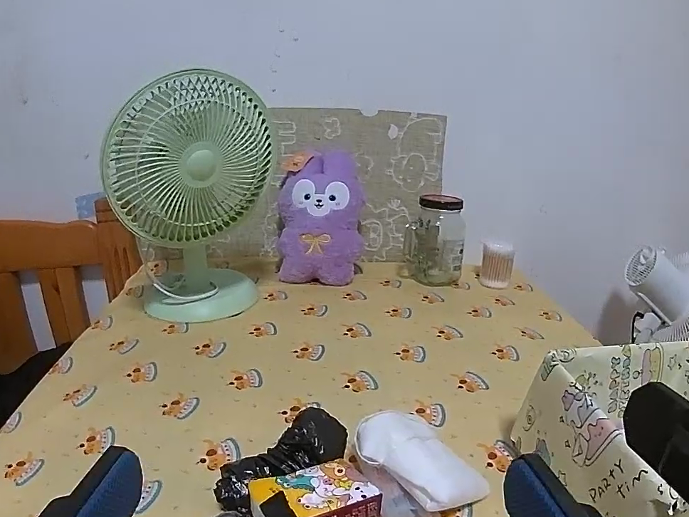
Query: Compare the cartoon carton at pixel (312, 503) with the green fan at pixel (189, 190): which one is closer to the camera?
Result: The nearer one is the cartoon carton.
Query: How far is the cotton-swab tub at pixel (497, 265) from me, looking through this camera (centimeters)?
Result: Estimated at 68.1 centimeters.
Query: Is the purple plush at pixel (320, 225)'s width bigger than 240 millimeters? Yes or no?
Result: No.
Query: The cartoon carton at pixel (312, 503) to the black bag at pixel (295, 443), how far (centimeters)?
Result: roughly 6.3 centimeters
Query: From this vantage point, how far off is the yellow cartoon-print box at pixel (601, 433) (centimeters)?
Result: Around 21.9 centimeters.
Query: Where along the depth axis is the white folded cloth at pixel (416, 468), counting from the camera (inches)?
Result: It's 10.6 inches away.
